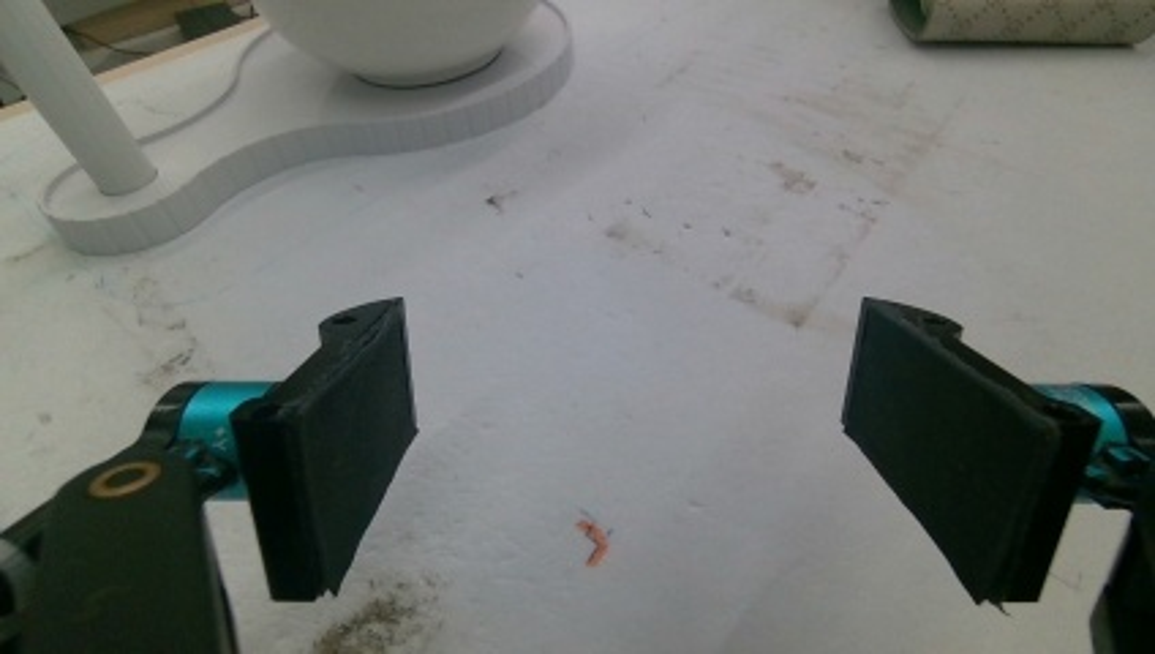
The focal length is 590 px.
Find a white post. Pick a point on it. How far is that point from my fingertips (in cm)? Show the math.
Where the fingertips would meet: pixel (628, 366), depth ≈ 11.4 cm
White post: pixel (44, 66), depth ≈ 19.2 cm
Ahead = object depth − fingertip depth = 19.2 − 11.4 = 7.8 cm
Right of the fingertips ≈ -18.4 cm
Down from the fingertips ≈ -9.3 cm
Straight-line distance = √(ahead² + right² + down²) = √(7.8² + (-18.4)² + (-9.3)²) = 22.0 cm
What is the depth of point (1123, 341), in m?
0.173
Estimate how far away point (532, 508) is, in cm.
14.5
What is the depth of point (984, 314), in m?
0.183
